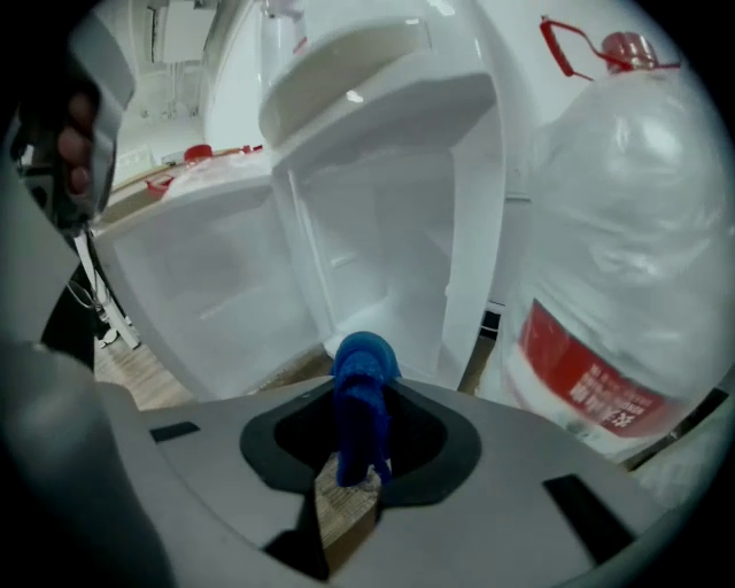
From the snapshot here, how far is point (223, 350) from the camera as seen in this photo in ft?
0.76

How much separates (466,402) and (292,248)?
310 mm

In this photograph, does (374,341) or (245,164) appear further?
(245,164)

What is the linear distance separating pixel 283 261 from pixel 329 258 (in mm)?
87

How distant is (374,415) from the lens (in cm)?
7.7

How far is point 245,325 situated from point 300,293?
11.6 centimetres

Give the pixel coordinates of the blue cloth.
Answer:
[364, 369]

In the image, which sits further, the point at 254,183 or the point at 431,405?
the point at 254,183

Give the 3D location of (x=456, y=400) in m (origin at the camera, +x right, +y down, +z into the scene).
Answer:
(0.042, 0.052, 0.068)

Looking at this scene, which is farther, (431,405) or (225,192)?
(225,192)

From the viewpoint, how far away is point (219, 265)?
0.676 feet

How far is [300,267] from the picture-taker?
1.008 feet

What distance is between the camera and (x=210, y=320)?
0.21 metres

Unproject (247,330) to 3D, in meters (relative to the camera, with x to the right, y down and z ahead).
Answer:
(-0.205, 0.068, 0.260)

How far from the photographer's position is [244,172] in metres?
0.24

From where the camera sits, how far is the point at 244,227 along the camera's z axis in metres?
0.22

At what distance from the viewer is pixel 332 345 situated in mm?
401

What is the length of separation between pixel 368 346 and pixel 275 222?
255mm
